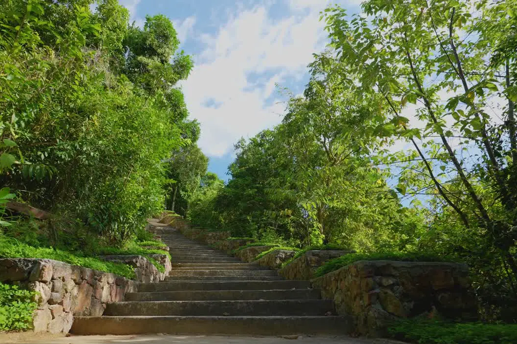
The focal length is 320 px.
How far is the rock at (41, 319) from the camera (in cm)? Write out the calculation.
Endpoints: (42, 307), (42, 332)
True size ≈ 25.0 cm
Size in pixels = 332 − 307 = 25 px
Depth = focal length × true size ÷ size in pixels = 320 × 25.0 ÷ 25 = 320.0 cm
